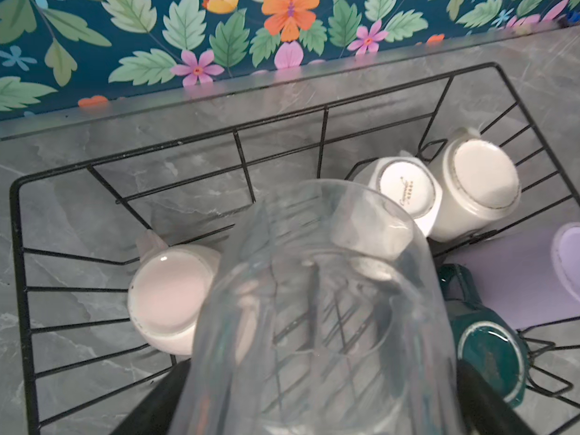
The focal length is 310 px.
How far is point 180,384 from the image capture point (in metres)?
0.09

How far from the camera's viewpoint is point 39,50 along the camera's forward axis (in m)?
0.34

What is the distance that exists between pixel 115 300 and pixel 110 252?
4.6 centimetres

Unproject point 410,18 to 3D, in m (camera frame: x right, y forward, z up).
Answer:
(0.173, 0.417, 0.270)

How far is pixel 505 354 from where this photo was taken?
0.20m

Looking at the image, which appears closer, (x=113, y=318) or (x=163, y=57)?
(x=113, y=318)

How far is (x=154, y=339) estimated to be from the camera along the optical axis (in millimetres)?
208

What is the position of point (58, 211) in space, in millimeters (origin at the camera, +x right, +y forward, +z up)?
(-237, 359, 8)

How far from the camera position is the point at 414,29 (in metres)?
0.44

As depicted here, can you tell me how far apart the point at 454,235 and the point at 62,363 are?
0.39 meters

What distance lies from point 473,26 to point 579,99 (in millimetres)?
207

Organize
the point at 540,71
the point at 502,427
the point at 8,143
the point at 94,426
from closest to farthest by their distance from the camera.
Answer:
the point at 502,427
the point at 94,426
the point at 8,143
the point at 540,71

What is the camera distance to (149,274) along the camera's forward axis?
0.696 ft

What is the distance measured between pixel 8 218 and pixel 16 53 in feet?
0.50

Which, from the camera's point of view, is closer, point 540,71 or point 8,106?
point 8,106

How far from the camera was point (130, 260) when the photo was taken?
343 mm

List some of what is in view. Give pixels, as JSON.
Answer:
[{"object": "clear glass", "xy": [321, 305]}]

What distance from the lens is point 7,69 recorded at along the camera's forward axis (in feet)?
1.13
